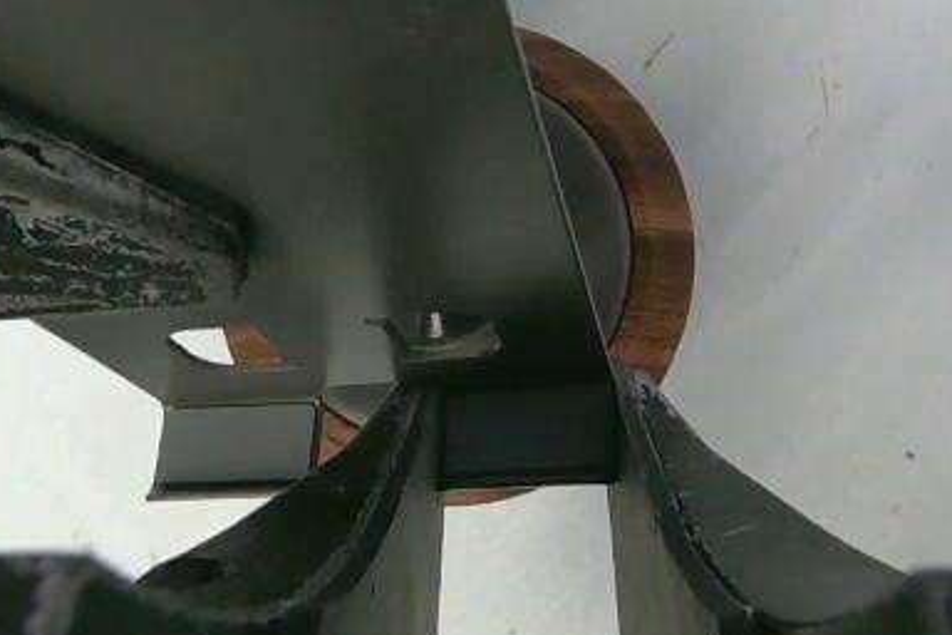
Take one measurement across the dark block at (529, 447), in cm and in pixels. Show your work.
Actual size ~ 1.3 cm
Edges: (526, 394), (532, 488)
Apparent size = sqrt((532 - 526)**2 + (488 - 394)**2) = 94 px
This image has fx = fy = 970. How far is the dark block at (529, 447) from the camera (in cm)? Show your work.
Depth = focal length * actual size / apparent size = 970 * 1.3 / 94 = 13.4 cm
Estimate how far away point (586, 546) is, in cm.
22.6
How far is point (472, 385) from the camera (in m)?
0.139
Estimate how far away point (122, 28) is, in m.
0.074
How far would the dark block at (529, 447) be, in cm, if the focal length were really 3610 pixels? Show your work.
Depth = focal length * actual size / apparent size = 3610 * 1.3 / 94 = 49.9 cm
